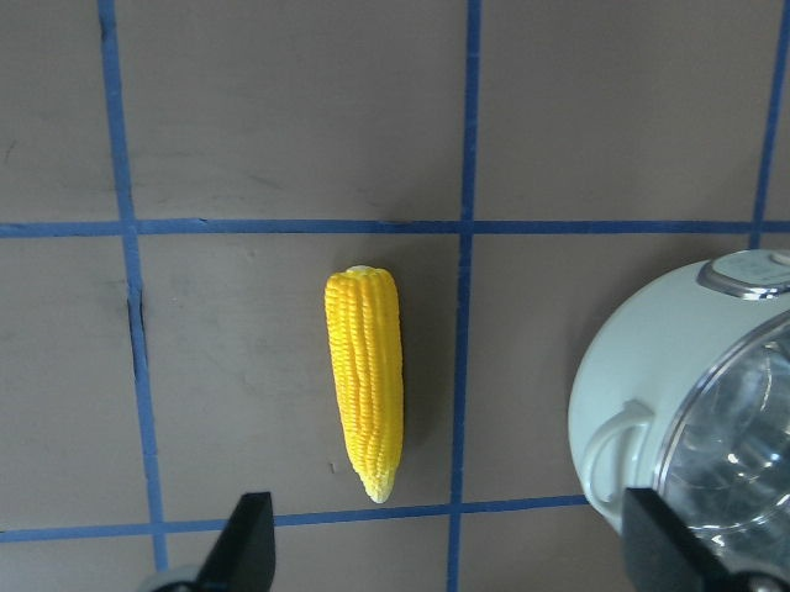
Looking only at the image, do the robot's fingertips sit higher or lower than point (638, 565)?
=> higher
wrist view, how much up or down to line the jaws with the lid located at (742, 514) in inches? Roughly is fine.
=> 5 inches down
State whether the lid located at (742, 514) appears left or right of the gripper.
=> right
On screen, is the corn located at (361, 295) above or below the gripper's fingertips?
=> above
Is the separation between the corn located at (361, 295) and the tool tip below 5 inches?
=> no
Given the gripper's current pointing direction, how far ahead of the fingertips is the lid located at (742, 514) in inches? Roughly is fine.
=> ~10 inches
